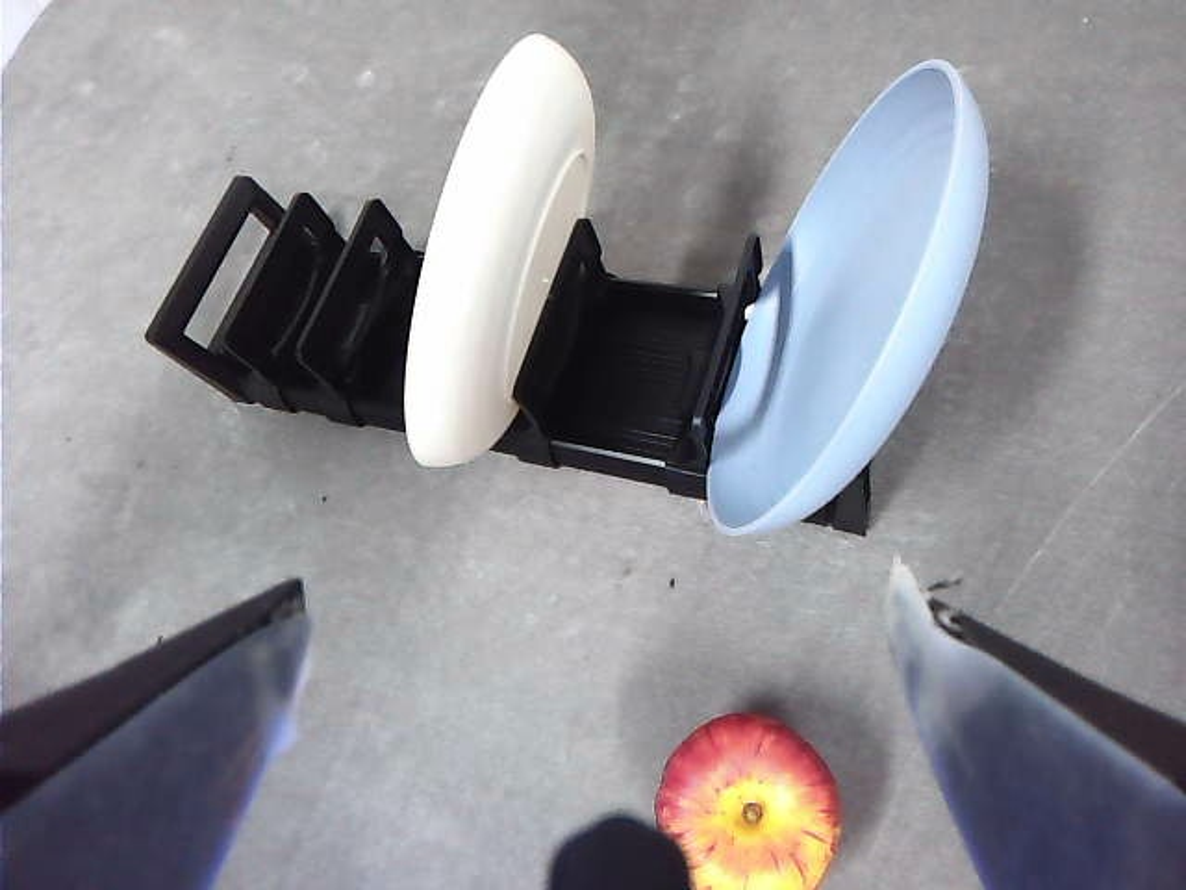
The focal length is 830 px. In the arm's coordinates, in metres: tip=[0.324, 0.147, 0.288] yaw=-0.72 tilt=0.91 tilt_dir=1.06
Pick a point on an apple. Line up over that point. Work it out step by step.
Apple: at (747, 801)
Going straight down, the gripper lands at: (744, 778)
Offset right in the picture ~ 0.000 m
Offset up in the picture ~ -0.008 m
Picture right, in the arm's axes = (cos(yaw), sin(yaw)) = (cos(-0.72), sin(-0.72)) = (0.752, -0.659)
Picture up, in the arm's axes = (-sin(yaw), cos(yaw)) = (0.659, 0.752)
Move = offset right * picture right + offset up * picture up = 0.000 * (0.752, -0.659) + (-0.008) * (0.659, 0.752) = (-0.005, -0.006) m
New position = tip + move = (0.324, 0.147) + (-0.005, -0.006) = (0.319, 0.141) m
Distance to move = sqrt((-0.005)**2 + (-0.006)**2) = 0.008 m
Lined up before the move (within 0.02 m)? 0.008 < 0.02, so yes
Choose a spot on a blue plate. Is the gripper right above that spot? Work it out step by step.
Blue plate: at (855, 310)
Going straight down, the gripper lands at: (744, 778)
Offset right in the picture ~ 0.062 m
Offset up in the picture ~ 0.181 m
Picture right, in the arm's axes = (cos(yaw), sin(yaw)) = (cos(-0.72), sin(-0.72)) = (0.752, -0.659)
Picture up, in the arm's axes = (-sin(yaw), cos(yaw)) = (0.659, 0.752)
Move = offset right * picture right + offset up * picture up = 0.062 * (0.752, -0.659) + 0.181 * (0.659, 0.752) = (0.166, 0.095) m
New position = tip + move = (0.324, 0.147) + (0.166, 0.095) = (0.490, 0.242) m
Distance to move = sqrt(0.166**2 + 0.095**2) = 0.191 m
Lined up (within 0.02 m)? 0.191 >= 0.02, so no
